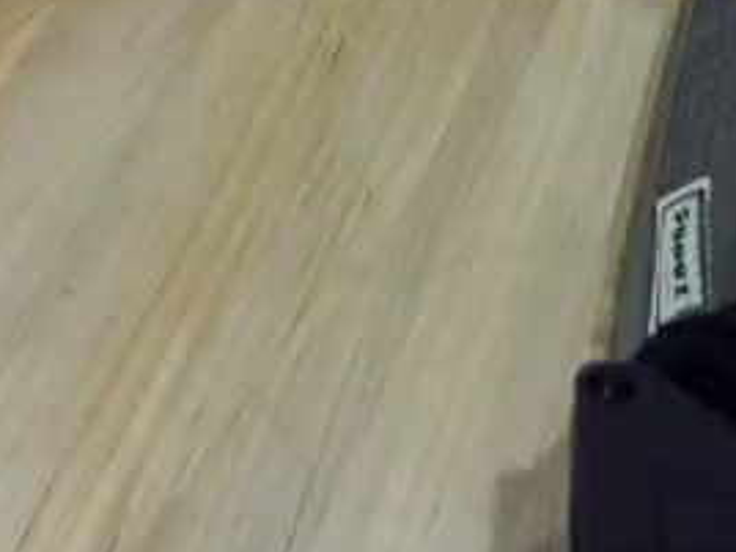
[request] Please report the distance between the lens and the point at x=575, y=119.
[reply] 29.1 cm.
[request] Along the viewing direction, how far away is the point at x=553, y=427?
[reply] 25.9 cm.
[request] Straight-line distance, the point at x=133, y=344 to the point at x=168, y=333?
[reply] 0.9 cm.
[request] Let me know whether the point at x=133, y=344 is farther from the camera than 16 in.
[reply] Nope.
